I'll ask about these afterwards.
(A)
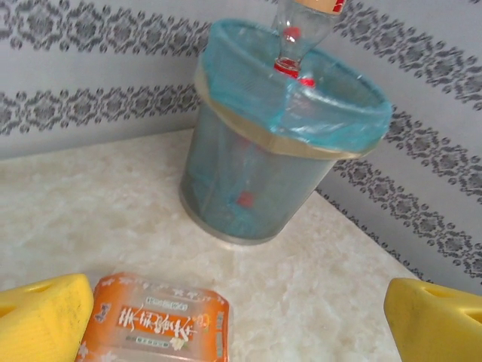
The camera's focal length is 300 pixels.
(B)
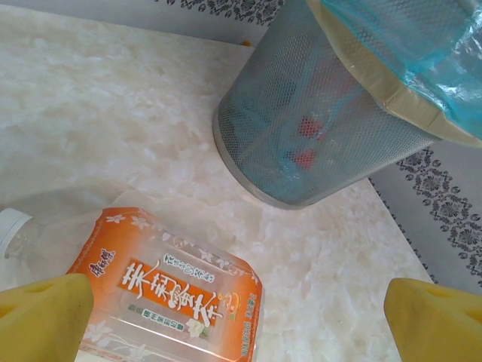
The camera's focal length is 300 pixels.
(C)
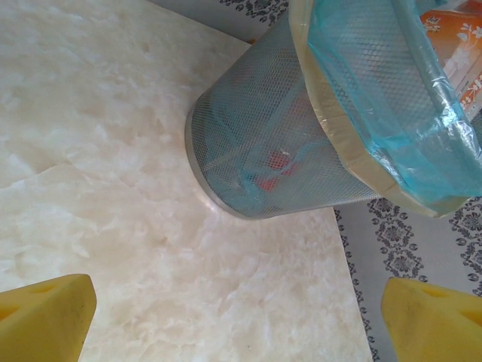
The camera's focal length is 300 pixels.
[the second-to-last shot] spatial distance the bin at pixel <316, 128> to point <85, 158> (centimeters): 23.9
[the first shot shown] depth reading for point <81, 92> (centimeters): 48.9
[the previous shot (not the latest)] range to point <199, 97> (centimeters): 43.9
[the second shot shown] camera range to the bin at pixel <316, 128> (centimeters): 31.0
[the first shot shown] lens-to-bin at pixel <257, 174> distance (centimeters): 40.6
